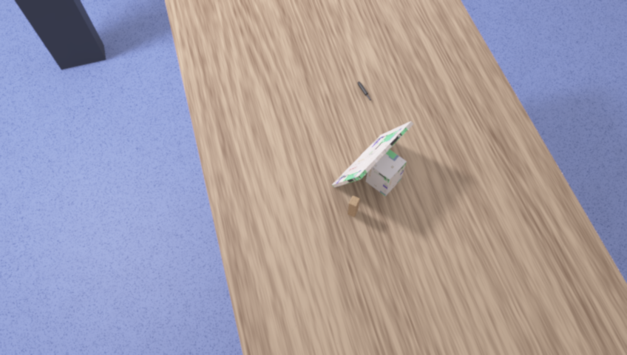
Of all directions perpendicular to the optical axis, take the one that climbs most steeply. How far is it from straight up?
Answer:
about 62°
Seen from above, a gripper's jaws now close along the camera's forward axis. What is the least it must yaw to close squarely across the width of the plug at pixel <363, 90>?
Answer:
about 64°
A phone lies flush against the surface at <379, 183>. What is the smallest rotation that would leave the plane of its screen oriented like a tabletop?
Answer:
about 90°
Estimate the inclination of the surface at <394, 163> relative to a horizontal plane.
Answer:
about 0°
